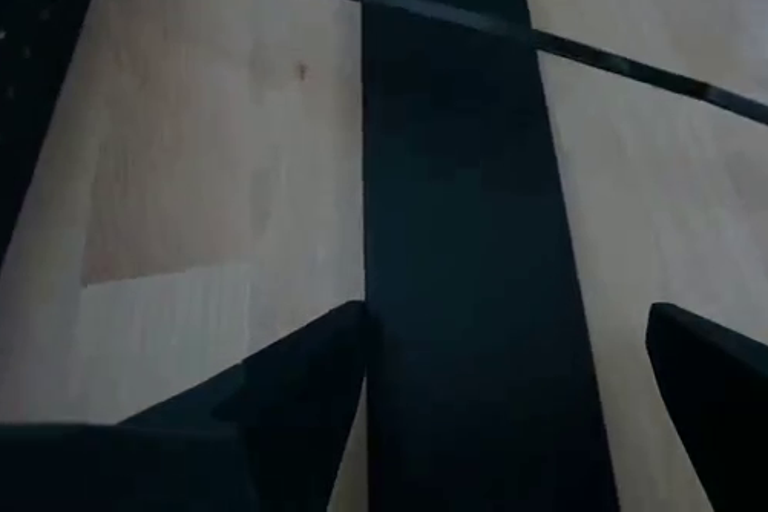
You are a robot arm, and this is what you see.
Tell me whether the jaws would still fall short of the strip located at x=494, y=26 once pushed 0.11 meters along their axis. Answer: no
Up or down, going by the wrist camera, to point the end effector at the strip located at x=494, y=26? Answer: It's up.
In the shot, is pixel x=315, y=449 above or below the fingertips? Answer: In the shot, pixel x=315, y=449 is below the fingertips.
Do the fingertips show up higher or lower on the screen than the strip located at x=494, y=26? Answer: In the picture, the fingertips appear lower than the strip located at x=494, y=26.
